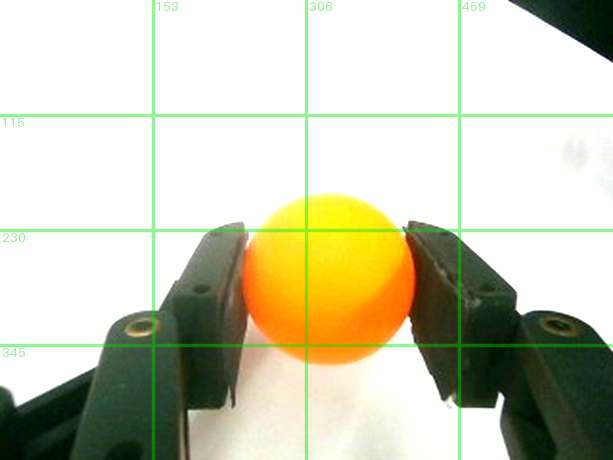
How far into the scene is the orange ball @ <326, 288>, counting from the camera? 75 mm
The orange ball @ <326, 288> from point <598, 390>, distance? 40 mm
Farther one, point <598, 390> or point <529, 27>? point <529, 27>
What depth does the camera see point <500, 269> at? 183 mm
